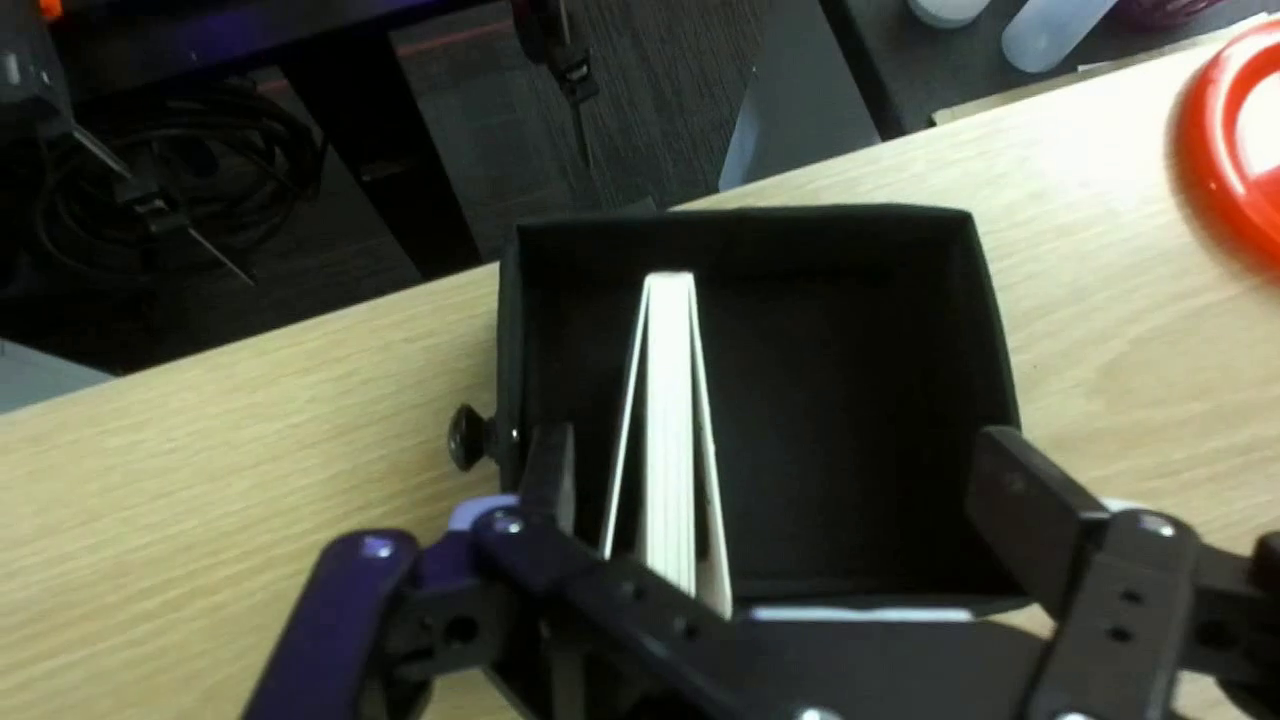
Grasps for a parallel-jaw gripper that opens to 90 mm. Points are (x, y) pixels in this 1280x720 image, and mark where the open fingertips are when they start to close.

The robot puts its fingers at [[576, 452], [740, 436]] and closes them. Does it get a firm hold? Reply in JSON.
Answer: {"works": true}

